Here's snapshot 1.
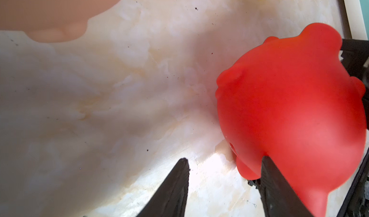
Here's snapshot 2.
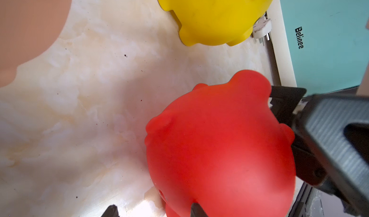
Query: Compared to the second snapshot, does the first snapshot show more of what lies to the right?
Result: no
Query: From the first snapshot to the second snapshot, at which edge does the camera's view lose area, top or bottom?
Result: bottom
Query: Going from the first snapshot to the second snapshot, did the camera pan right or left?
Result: right
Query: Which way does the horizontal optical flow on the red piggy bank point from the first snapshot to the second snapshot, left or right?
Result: left
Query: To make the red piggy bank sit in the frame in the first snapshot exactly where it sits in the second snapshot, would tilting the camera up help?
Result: yes
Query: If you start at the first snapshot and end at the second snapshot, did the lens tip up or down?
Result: up
